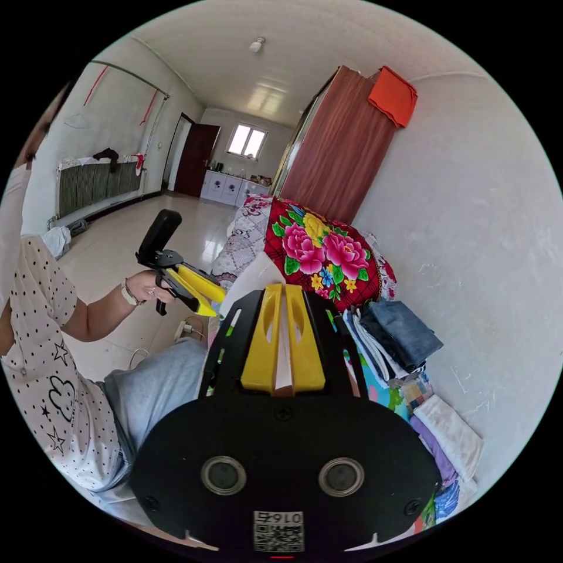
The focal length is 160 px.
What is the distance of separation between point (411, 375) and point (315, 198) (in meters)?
1.722

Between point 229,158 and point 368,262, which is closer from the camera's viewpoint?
point 368,262

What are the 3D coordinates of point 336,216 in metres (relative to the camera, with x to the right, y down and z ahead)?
(0.601, -0.794, 1.705)

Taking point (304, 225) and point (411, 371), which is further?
point (304, 225)

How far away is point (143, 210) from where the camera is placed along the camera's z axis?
2.906 meters

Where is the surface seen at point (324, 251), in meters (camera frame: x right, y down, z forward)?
(0.260, -0.232, 1.027)

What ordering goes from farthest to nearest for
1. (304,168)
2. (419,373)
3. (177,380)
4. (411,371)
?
1. (304,168)
2. (419,373)
3. (411,371)
4. (177,380)

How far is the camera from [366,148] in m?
1.325

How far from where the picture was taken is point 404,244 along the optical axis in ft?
3.714

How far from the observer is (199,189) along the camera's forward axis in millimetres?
4758

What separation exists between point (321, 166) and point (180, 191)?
18.831ft

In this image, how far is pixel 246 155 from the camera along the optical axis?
15.031ft

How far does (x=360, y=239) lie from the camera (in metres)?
1.201

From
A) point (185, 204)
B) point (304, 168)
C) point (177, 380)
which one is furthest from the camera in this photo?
point (185, 204)

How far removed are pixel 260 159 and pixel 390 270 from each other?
5.768m

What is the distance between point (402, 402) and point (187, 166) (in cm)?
716.6

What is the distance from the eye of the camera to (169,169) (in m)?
4.074

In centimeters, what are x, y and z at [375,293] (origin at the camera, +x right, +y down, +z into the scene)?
(62.2, 4.0, 101.3)

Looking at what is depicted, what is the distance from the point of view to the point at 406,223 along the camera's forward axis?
113.4 cm

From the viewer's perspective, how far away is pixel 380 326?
748 millimetres

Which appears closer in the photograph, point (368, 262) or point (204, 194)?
point (368, 262)

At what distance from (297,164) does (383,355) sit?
1.704 meters

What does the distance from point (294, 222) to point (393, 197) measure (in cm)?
114.6
